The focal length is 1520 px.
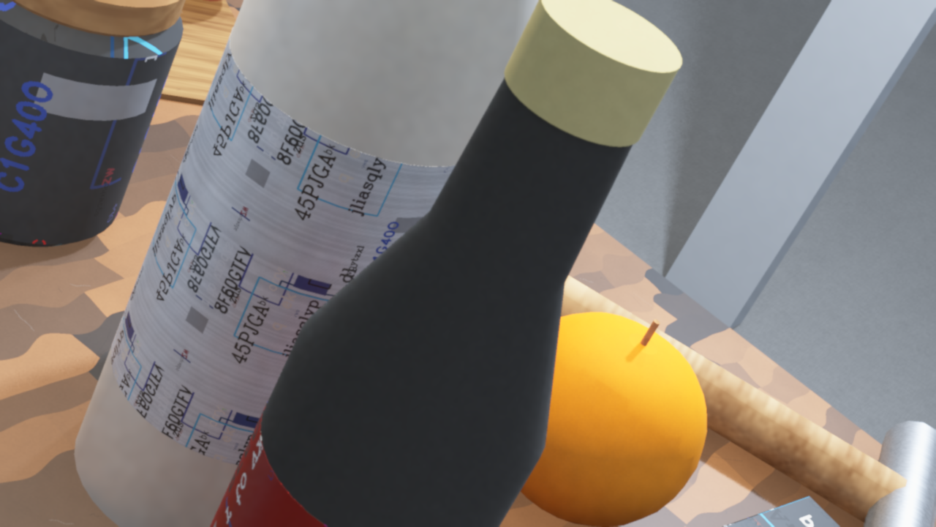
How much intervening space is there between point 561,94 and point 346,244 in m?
0.130

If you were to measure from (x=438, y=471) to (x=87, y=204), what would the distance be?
274mm

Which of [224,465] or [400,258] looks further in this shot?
[224,465]

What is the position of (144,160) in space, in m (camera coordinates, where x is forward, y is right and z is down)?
(0.628, -0.134, -0.043)

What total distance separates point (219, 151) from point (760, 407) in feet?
1.001

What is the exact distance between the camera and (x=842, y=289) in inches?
92.47

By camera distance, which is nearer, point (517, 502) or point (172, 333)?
point (172, 333)

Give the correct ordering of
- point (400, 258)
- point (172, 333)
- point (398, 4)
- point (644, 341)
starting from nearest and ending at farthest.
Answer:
point (400, 258) → point (398, 4) → point (172, 333) → point (644, 341)

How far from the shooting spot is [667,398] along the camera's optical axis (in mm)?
517

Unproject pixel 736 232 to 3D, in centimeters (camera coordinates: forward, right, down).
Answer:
(203.1, 35.9, -4.2)

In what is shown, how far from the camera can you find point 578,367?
516 mm

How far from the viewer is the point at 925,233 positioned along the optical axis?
8.810 ft

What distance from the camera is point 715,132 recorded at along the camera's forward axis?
2656mm

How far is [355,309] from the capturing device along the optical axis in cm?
31.7

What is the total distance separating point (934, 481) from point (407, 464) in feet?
1.278

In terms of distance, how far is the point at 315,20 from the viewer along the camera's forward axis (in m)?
0.373

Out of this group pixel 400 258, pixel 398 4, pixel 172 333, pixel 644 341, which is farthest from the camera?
pixel 644 341

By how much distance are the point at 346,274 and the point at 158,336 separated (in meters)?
0.062

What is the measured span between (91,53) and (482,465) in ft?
0.829

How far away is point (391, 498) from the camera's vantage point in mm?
314

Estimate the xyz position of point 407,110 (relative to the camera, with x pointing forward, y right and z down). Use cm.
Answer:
(38.0, -1.5, -3.8)

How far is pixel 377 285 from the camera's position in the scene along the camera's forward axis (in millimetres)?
315
